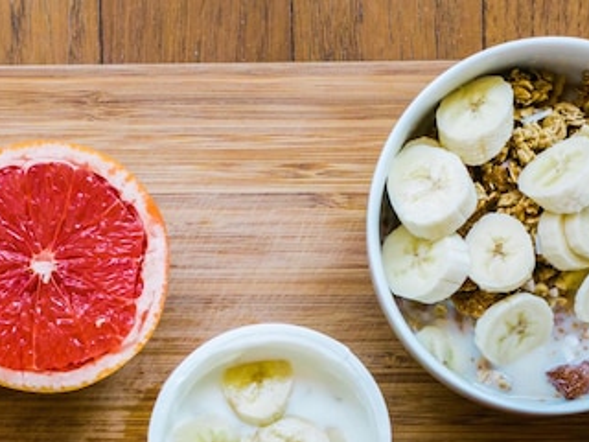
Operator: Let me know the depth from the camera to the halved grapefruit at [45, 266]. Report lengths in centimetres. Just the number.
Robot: 71
